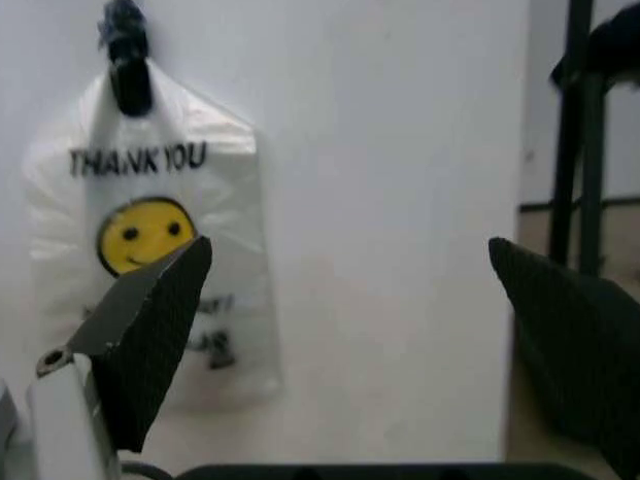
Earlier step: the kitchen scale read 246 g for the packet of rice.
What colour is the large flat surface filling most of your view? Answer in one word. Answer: White
Need the closer of the spot at pixel (169, 104) and the spot at pixel (411, 278) to the camera. Reply in plain English. Answer: In this photo, of the spot at pixel (169, 104) and the spot at pixel (411, 278), the one closer to the camera is the spot at pixel (169, 104).
Camera-to-garbage bag seen at (153, 229) range (cm)? Reply in plain English. Answer: In camera coordinates, the garbage bag seen at (153, 229) has a depth of 43.6 centimetres.
Distance from camera to the spot at pixel (379, 360): does it exceed 20 centimetres? Answer: yes
distance camera the spot at pixel (482, 381)
Measure in cm. Reply in plain English. Answer: The z-distance from the camera to the spot at pixel (482, 381) is 52.2 centimetres.
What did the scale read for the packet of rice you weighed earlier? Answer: The scale read 246 g.
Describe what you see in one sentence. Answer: A translucent plastic bag printed with THANK YOU and a yellow smiley face hangs from a dark holder in front of a pale surface, with open dark gripper fingers on either side of the view.
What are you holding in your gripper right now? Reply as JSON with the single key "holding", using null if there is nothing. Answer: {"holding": null}
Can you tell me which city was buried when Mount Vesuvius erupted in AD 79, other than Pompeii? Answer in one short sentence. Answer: Herculaneum was also buried by the eruption.
